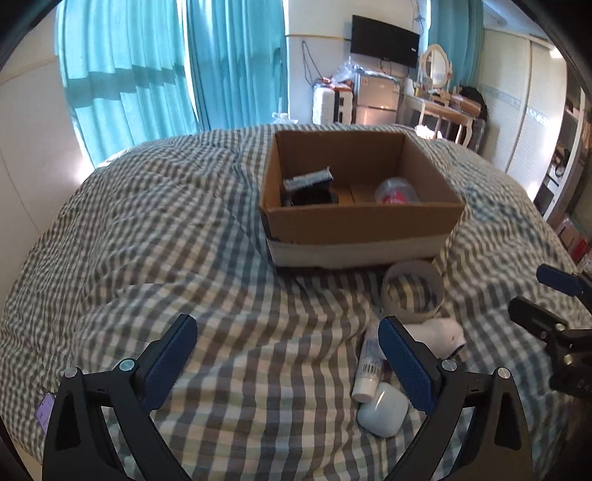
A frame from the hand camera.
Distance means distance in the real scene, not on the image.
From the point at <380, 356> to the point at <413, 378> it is 5.2 inches.
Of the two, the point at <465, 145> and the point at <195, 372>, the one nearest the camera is the point at <195, 372>.
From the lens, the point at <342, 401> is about 6.1 inches away.
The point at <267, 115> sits 79.1 inches from the camera.
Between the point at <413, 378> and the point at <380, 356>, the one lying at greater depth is the point at <380, 356>.
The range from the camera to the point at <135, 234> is 9.0 inches.
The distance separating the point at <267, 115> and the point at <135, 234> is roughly 88.8 inches.
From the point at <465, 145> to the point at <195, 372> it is 110.6 inches.
